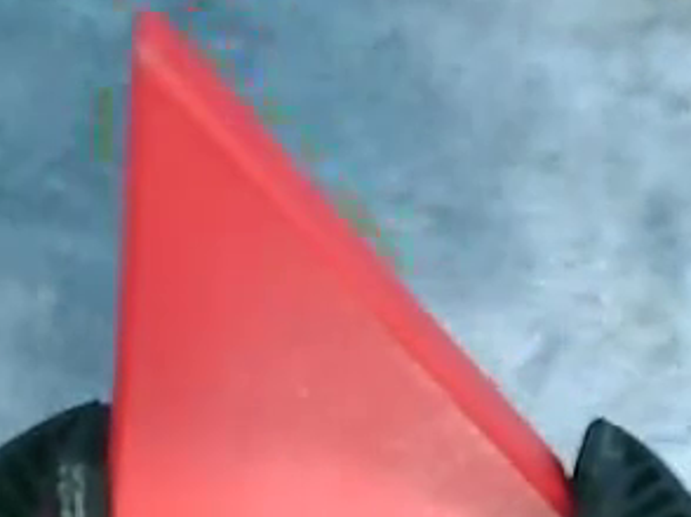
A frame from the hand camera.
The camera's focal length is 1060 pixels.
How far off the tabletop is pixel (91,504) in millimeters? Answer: 30
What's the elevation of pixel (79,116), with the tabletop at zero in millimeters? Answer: 0
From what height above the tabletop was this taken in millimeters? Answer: 115
